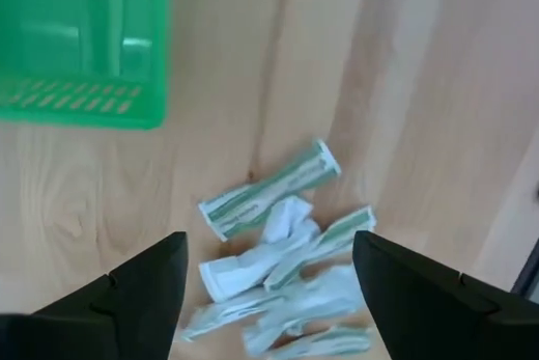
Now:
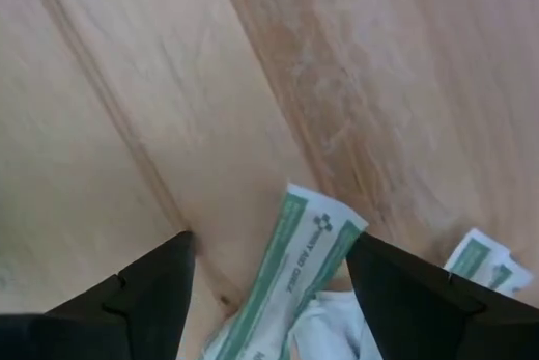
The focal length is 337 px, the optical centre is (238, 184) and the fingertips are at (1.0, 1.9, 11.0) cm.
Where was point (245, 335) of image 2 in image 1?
[252, 195]
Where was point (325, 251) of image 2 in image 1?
[313, 176]
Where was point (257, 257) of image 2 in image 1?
[279, 164]
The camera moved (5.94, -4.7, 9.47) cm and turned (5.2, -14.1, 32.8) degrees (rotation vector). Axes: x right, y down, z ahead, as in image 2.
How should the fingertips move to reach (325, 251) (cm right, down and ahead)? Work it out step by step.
In image 1: (313, 176)
Lens distortion: small
With the camera's turn undone = (313, 176) rotated by (-5.2, 14.1, -32.8) degrees = (392, 139)
Shift in y = 139 - 251 = -112 px
Pixels from centre = 139 - 184 = -45 px
Depth = (focal length × move down - pixels from centre × move ahead) / shift = (337 × (-4.7) - (-45) × 9.47) / (-112) = (-1583.9 - (-426.15)) / (-112) = -1157.75 / (-112) = 10.3 cm
Right of the camera = (x - centre x) × depth / focal length = (325 - 238) × 10.3 / 337 = 2.7 cm
Down from the camera = (y - centre y) × depth / focal length = (251 - 184) × 10.3 / 337 = 2.0 cm
Offset = (right, down, depth) - fingertips = (2.7, 2.0, 10.3) - (1.0, 1.9, 11.0) = (1.7, 0.1, -0.7) cm
Is that point where the fingertips would close? yes
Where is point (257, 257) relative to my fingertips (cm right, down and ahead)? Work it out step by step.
In image 1: (279, 164)
Lens distortion: small
With the camera's turn undone = (279, 164) rotated by (-5.2, 14.1, -32.8) degrees = (352, 149)
Shift in y = 149 - 257 = -108 px
Pixels from centre = 149 - 184 = -35 px
Depth = (focal length × move down - pixels from centre × move ahead) / shift = (337 × (-4.7) - (-35) × 9.47) / (-108) = (-1583.9 - (-331.45)) / (-108) = -1252.45 / (-108) = 11.6 cm
Right of the camera = (x - centre x) × depth / focal length = (257 - 238) × 11.6 / 337 = 0.7 cm
Down from the camera = (y - centre y) × depth / focal length = (257 - 184) × 11.6 / 337 = 2.5 cm
Offset = (right, down, depth) - fingertips = (0.7, 2.5, 11.6) - (1.0, 1.9, 11.0) = (-0.3, 0.6, 0.6) cm
Is that point where the fingertips would close? yes
